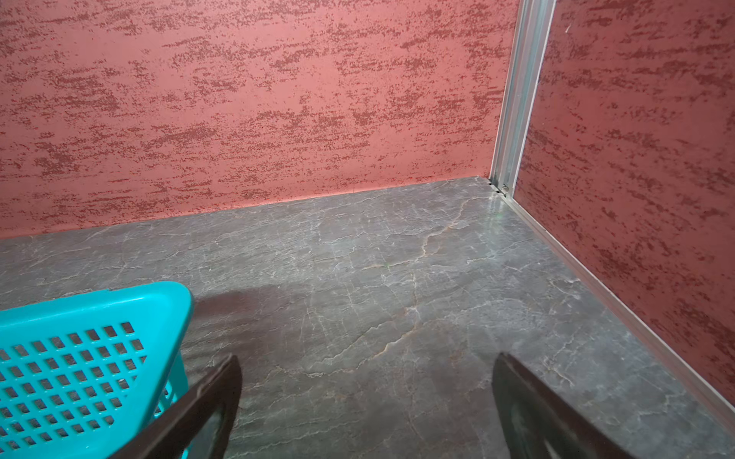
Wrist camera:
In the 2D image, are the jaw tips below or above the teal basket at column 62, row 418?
Above.
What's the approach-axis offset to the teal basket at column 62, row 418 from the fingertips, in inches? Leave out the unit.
1.9
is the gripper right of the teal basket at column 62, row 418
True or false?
True.
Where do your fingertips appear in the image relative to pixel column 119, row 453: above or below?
Above.
